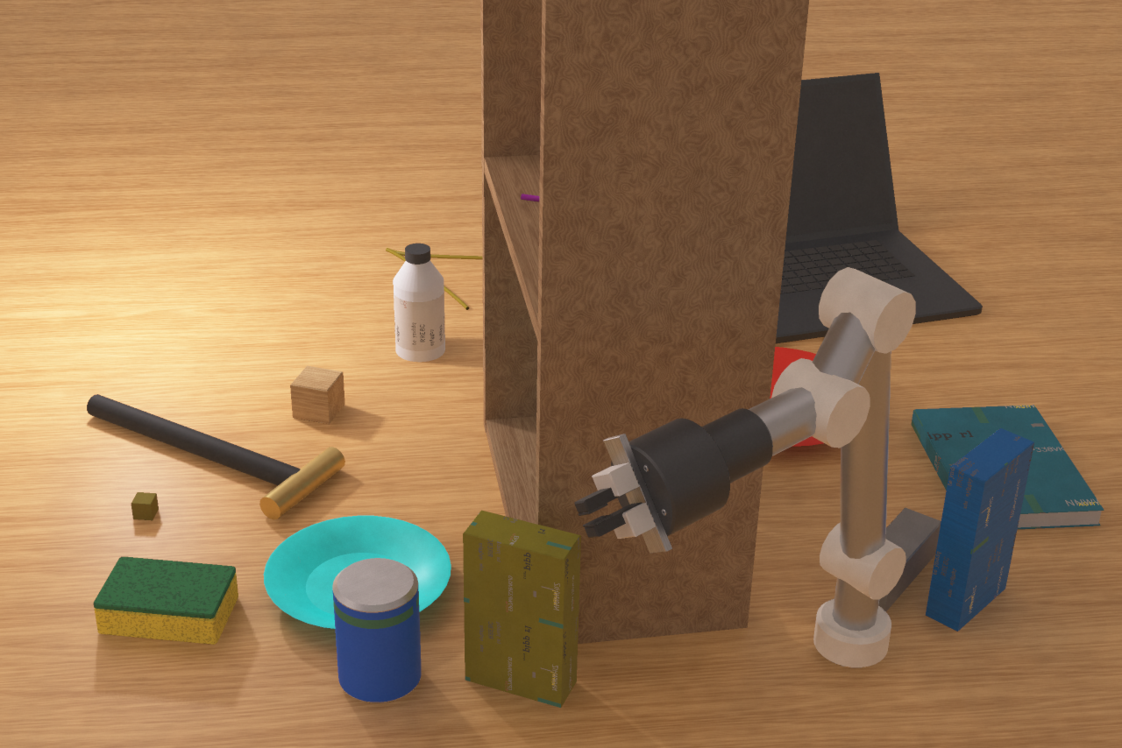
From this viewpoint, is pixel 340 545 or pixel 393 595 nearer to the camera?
pixel 393 595

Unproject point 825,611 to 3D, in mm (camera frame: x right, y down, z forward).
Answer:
(244, 220, 1503)

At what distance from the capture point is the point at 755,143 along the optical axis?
1.281 m

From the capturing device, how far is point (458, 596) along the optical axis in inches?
61.72

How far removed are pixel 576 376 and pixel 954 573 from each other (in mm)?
424

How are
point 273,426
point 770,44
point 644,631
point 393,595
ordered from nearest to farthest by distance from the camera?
point 770,44, point 393,595, point 644,631, point 273,426

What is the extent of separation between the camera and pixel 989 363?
6.479 feet

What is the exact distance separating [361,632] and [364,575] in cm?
5.1

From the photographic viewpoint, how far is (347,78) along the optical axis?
277.5 cm

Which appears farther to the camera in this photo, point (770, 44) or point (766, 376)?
point (766, 376)

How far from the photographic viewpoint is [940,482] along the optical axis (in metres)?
1.753

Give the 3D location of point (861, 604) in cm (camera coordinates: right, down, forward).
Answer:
(27.0, 20.8, 146.5)

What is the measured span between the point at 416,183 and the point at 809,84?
59.0 centimetres

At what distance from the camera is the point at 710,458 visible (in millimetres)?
1175

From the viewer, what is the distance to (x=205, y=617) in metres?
1.482

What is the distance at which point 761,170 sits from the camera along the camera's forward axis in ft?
4.244

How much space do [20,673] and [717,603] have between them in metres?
0.635
